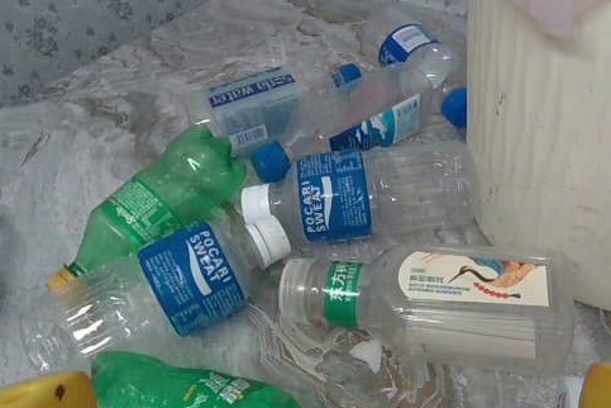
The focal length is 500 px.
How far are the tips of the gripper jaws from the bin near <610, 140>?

18.9 cm.

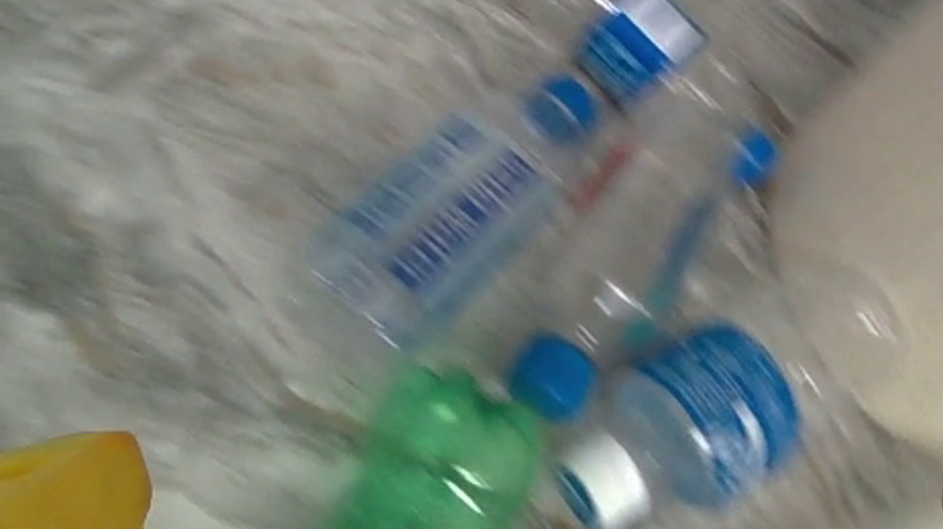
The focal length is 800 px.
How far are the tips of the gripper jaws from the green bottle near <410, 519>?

17.3 cm.

